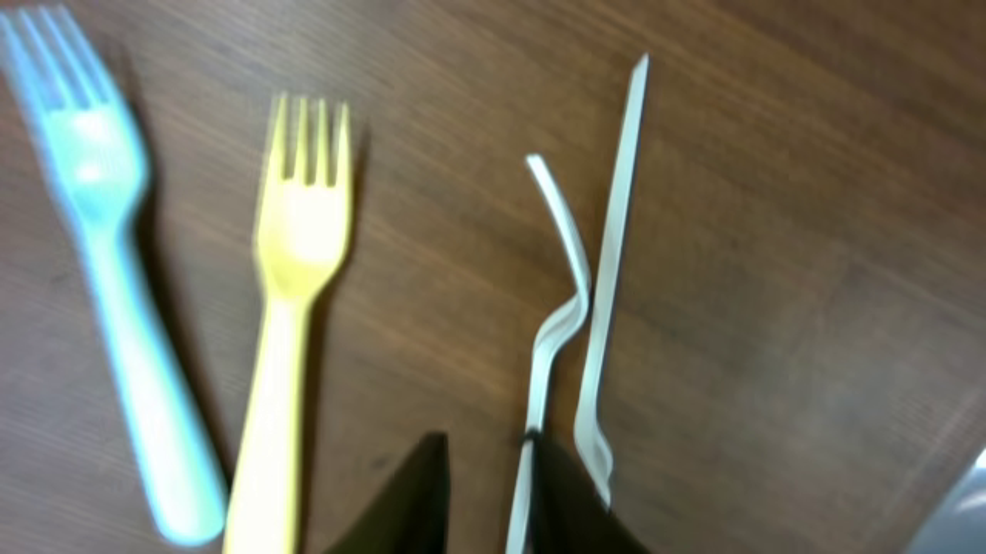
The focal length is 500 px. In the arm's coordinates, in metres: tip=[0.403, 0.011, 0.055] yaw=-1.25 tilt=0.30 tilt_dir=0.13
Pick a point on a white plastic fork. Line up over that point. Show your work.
White plastic fork: pixel (563, 323)
Going straight down, the gripper lands at: (478, 349)
Error right in the picture ≈ 0.027 m
Error up in the picture ≈ 0.009 m
Picture right, in the arm's axes = (cos(yaw), sin(yaw)) = (cos(-1.25), sin(-1.25)) = (0.315, -0.949)
Picture up, in the arm's axes = (-sin(yaw), cos(yaw)) = (0.949, 0.315)
Move = error right * picture right + error up * picture up = 0.027 * (0.315, -0.949) + 0.009 * (0.949, 0.315) = (0.017, -0.023) m
New position = tip + move = (0.403, 0.011) + (0.017, -0.023) = (0.420, -0.012) m
Length of the move = sqrt(0.017^2 + (-0.023)^2) = 0.029 m
Lined up before the move (within 0.02 m)? 0.029 >= 0.02, so no
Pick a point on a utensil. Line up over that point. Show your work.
Utensil: pixel (593, 448)
Going straight down, the gripper lands at: (478, 349)
Error right in the picture ≈ 0.039 m
Error up in the picture ≈ -0.035 m
Picture right, in the arm's axes = (cos(yaw), sin(yaw)) = (cos(-1.25), sin(-1.25)) = (0.315, -0.949)
Picture up, in the arm's axes = (-sin(yaw), cos(yaw)) = (0.949, 0.315)
Move = error right * picture right + error up * picture up = 0.039 * (0.315, -0.949) + (-0.035) * (0.949, 0.315) = (-0.021, -0.048) m
New position = tip + move = (0.403, 0.011) + (-0.021, -0.048) = (0.382, -0.037) m
Length of the move = sqrt((-0.021)^2 + (-0.048)^2) = 0.052 m
Lined up before the move (within 0.02 m)? 0.052 >= 0.02, so no
